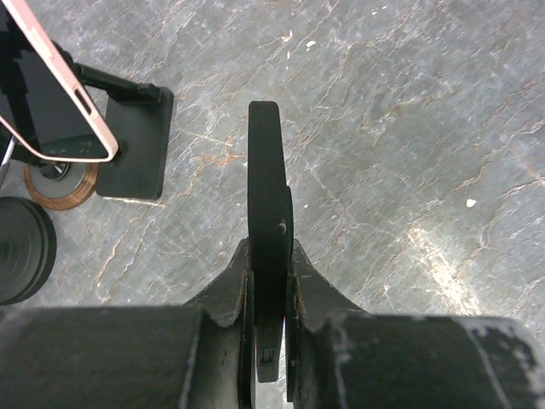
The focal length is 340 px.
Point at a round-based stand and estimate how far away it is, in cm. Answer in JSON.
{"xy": [27, 230], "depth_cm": 33.2}
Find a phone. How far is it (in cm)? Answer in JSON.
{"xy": [48, 110], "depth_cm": 22.7}
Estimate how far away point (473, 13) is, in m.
0.292
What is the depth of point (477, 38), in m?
0.288
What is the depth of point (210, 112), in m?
0.328
